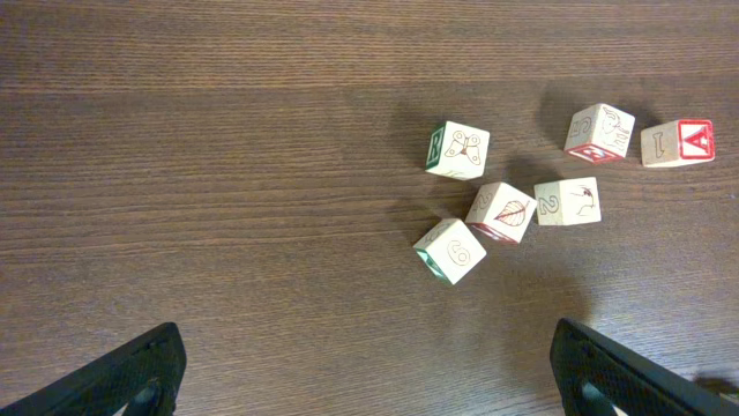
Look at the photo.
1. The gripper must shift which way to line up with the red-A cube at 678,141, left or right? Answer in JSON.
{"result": "right"}
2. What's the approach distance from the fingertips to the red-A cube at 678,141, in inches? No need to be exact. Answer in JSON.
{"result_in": 8}
